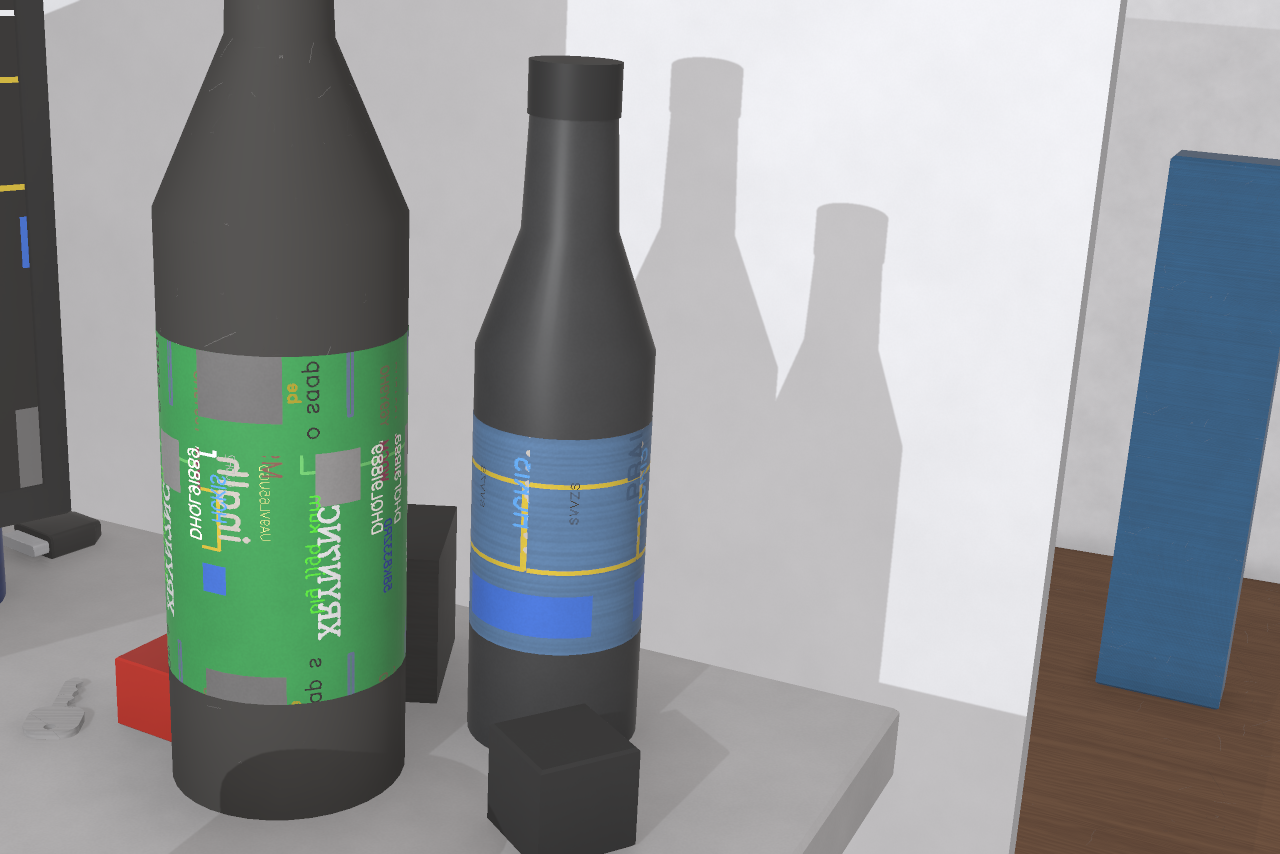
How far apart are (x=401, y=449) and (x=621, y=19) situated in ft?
1.31

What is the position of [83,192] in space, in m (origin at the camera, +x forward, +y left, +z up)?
(1.024, 0.342, 0.144)

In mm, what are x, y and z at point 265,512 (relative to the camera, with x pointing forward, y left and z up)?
(490, 110, -25)

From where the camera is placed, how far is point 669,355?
886 mm

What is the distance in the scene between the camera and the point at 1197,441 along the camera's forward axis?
83.06 inches

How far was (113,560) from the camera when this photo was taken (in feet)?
2.34

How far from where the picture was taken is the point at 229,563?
1.628ft

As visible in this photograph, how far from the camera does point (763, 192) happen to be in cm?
84.1

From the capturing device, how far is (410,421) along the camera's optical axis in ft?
3.17

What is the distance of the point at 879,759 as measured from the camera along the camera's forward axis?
1.968 ft

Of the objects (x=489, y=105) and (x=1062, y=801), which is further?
(x=1062, y=801)

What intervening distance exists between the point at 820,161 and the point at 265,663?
430 mm

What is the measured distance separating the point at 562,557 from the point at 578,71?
0.15m

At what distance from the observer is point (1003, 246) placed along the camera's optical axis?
0.80 meters

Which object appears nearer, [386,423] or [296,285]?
[296,285]

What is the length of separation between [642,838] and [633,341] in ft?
0.52

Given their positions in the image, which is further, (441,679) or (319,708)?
(441,679)
